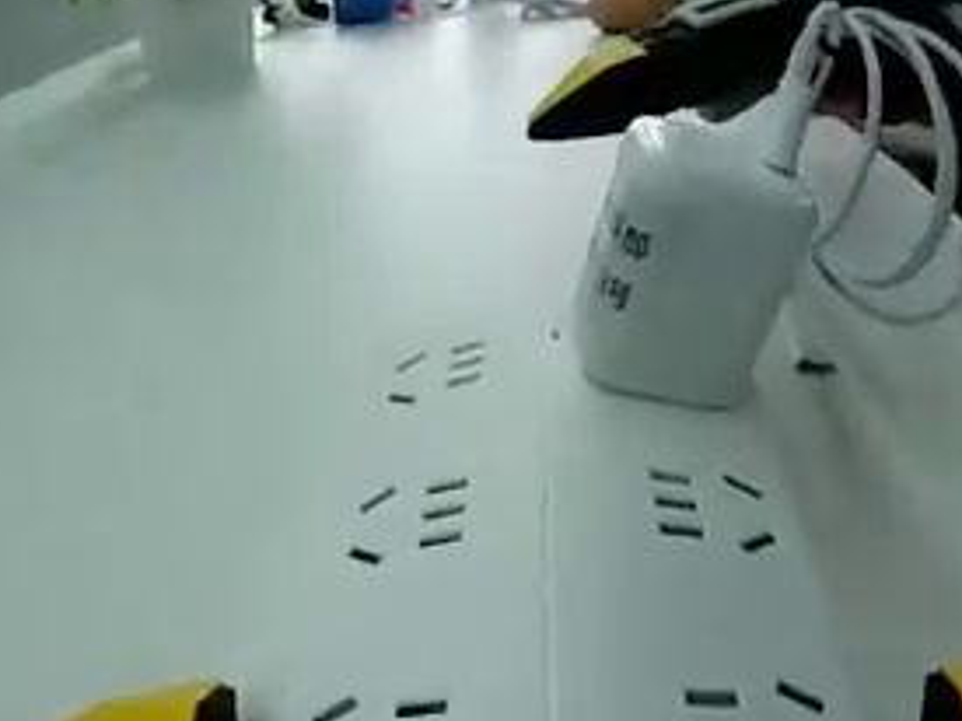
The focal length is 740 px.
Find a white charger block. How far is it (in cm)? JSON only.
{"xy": [697, 246], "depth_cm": 13.4}
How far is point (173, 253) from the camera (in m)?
0.299
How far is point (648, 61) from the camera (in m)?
0.253
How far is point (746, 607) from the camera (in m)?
0.112
